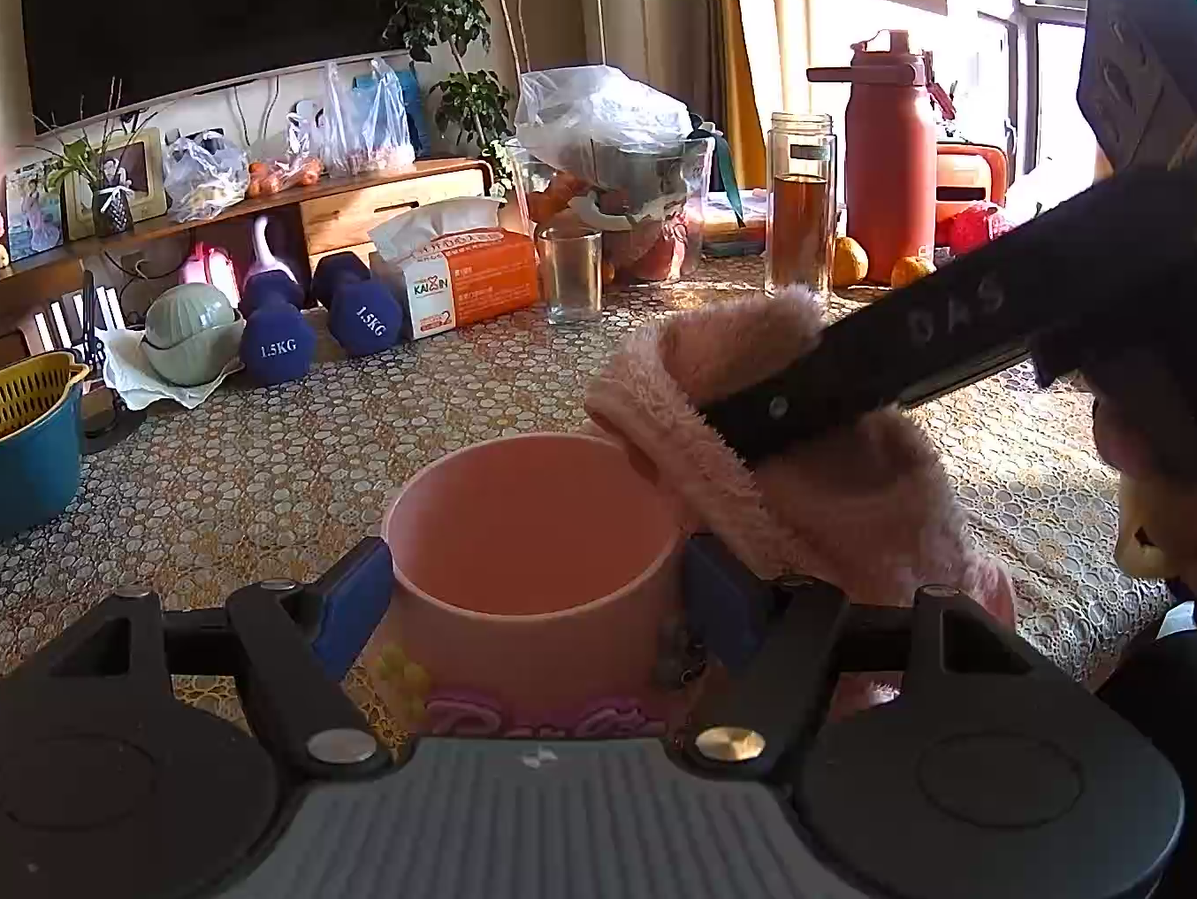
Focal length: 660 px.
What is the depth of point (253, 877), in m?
0.04
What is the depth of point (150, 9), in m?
1.39
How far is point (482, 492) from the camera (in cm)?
19.5
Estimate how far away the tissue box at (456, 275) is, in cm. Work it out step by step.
Real size: about 8.0 cm
Edge pixels: (447, 235), (468, 324)
Apparent size = sqrt((468 - 447)^2 + (324 - 235)^2) = 91 px
Distance from the camera = focal length * real size / apparent size = 660 * 8.0 / 91 = 58.0 cm
